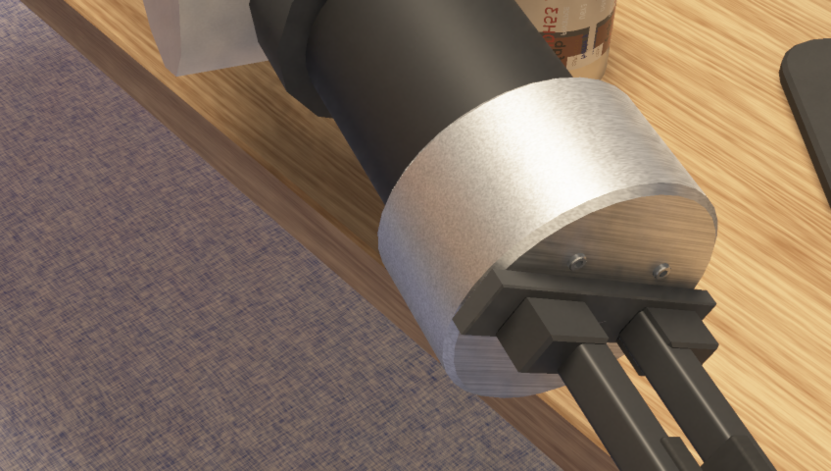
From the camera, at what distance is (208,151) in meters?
0.62

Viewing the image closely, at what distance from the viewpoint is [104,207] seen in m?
1.77

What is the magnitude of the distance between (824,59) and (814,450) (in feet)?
0.73

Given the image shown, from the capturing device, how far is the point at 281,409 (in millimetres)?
1538

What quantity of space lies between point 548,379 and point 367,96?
3.63 inches

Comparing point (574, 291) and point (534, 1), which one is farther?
point (534, 1)

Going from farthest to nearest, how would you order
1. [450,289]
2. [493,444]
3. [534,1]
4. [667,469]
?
[493,444] → [534,1] → [450,289] → [667,469]

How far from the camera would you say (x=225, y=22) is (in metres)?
0.43

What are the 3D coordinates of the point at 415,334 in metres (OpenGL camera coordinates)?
(0.000, -0.038, -0.543)

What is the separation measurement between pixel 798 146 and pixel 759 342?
0.402ft

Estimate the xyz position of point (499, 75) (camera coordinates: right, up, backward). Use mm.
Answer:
(22, 42, -369)

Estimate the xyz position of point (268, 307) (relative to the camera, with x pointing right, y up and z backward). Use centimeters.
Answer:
(-17.3, -8.5, -165.3)

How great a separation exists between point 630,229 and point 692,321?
1.66 inches

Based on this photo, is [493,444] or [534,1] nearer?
[534,1]

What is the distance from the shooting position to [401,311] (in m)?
0.55

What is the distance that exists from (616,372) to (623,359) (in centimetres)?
17.5

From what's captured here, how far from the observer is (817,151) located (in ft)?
1.92

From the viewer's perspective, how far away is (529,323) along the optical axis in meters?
0.33

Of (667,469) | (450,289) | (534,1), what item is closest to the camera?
(667,469)

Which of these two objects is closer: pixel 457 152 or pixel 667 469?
pixel 667 469

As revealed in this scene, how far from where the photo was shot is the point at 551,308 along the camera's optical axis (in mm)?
335

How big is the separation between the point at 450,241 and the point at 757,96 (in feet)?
1.06

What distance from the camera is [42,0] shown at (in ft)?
2.26
